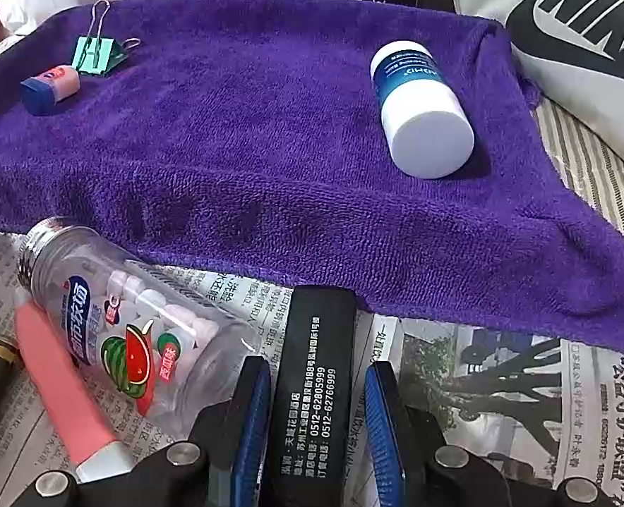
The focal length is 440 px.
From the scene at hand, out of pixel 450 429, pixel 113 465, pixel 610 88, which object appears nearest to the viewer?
pixel 113 465

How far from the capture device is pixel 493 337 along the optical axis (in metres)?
0.14

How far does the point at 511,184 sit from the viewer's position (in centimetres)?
15.4

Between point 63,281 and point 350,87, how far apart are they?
187 millimetres

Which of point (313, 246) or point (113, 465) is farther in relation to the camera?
point (313, 246)

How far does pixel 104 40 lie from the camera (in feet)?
0.81

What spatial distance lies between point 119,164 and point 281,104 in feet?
0.36

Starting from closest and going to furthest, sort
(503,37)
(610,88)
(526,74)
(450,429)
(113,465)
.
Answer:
(113,465) < (450,429) < (610,88) < (503,37) < (526,74)

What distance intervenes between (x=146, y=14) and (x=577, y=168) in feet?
1.03

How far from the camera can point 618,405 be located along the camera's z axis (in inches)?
4.53

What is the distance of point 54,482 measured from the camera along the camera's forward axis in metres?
0.06

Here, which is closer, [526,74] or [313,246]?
[313,246]

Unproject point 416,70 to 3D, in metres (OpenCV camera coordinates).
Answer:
(0.047, -0.083, 0.180)

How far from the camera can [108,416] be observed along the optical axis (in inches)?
4.59

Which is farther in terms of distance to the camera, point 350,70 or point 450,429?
point 350,70

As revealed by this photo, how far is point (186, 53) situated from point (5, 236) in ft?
0.58

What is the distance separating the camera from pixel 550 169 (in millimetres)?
142

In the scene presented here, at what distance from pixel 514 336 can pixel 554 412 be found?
3.0 cm

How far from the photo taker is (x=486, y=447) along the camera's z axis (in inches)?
4.39

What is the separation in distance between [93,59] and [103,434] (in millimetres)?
252

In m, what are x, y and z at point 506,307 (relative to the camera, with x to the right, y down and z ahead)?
(0.064, 0.018, 0.133)

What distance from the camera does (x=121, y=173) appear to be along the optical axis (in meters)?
0.13

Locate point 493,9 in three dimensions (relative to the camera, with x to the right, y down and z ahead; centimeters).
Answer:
(12.7, -17.3, 25.3)
